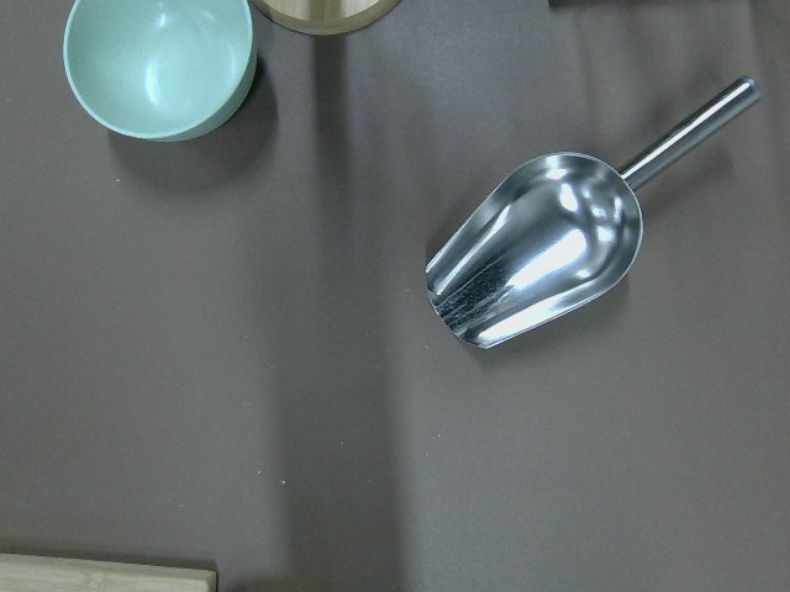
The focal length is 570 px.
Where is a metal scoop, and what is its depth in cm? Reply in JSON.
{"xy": [552, 239], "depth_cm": 37.6}
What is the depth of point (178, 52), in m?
0.432
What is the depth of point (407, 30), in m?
0.422
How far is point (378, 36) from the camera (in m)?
0.425
